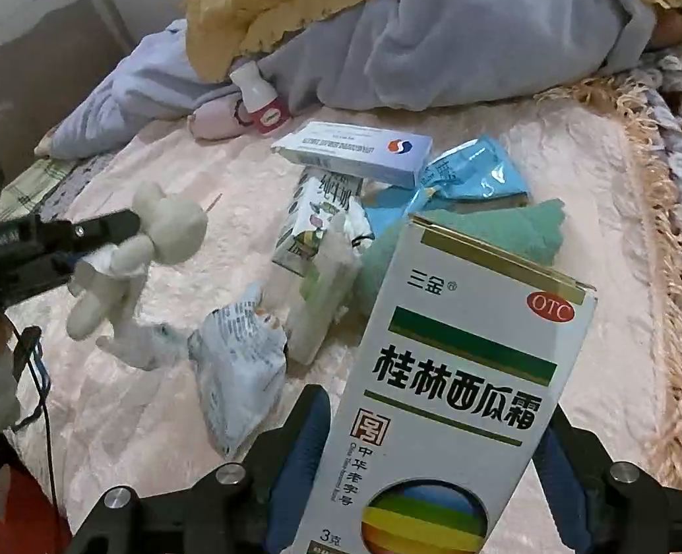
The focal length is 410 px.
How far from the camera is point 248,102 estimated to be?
52.5cm

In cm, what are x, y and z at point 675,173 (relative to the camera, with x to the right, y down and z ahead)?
(22.0, -7.4, 19.9)

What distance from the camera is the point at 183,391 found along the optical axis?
30.0 centimetres

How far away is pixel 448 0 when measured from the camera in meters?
0.265

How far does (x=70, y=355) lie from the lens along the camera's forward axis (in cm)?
40.5

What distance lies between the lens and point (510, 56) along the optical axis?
10.97 inches

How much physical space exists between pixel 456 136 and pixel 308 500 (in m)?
0.338

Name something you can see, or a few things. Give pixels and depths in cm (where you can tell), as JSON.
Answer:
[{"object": "small bottle", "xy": [260, 95], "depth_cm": 51.8}, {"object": "grey blanket", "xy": [448, 39], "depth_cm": 28.4}, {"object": "blue foil packet", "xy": [473, 178], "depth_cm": 26.9}, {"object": "crumpled wrapper", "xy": [237, 369]}, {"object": "bed", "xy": [164, 415], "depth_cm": 29.2}]

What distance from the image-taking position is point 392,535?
9.3 cm

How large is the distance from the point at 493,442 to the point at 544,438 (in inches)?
0.57

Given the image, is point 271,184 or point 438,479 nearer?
point 438,479

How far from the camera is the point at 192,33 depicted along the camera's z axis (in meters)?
0.513

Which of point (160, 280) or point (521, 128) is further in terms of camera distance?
point (160, 280)

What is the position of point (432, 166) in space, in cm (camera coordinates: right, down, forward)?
(6.8, -8.5, 29.9)

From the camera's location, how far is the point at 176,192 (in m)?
0.513

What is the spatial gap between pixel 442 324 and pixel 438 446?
0.099 ft

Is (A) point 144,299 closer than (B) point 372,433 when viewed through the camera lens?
No

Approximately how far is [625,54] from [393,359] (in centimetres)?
34.9
